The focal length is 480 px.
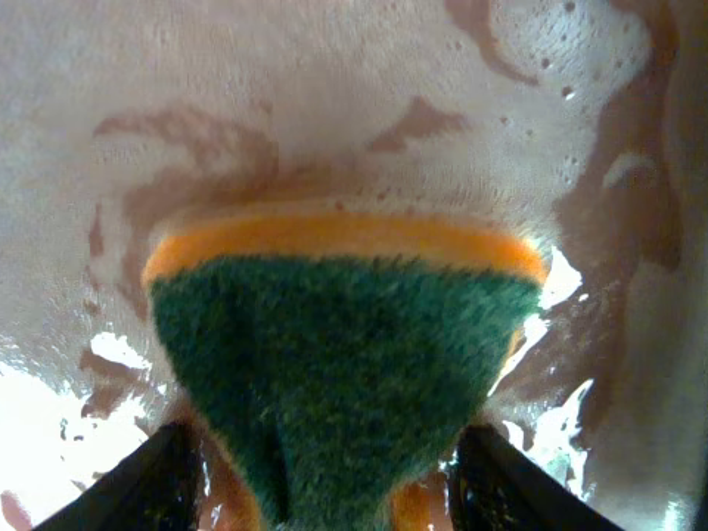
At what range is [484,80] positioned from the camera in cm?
7.1

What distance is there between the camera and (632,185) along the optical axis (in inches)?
3.05

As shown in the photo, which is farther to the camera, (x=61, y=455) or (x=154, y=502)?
(x=61, y=455)

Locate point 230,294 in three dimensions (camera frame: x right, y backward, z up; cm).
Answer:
(-1.8, -7.0, -0.4)

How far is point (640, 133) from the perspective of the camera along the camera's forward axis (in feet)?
0.247

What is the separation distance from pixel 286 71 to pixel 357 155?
16 millimetres

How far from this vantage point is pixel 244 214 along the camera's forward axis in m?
0.076

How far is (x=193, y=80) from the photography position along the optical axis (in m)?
0.070

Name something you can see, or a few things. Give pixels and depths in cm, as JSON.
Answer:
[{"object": "green-and-orange sponge", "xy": [341, 339], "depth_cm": 7.2}]

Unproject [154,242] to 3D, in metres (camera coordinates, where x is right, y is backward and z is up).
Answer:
(-0.034, -0.078, 0.004)

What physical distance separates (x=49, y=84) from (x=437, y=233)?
2.59 inches

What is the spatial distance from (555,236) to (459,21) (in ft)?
0.119

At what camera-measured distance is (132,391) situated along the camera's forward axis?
8.5cm

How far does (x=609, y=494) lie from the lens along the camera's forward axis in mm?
95

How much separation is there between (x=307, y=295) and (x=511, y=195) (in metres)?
0.036

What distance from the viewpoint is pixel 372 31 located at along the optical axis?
0.070 meters
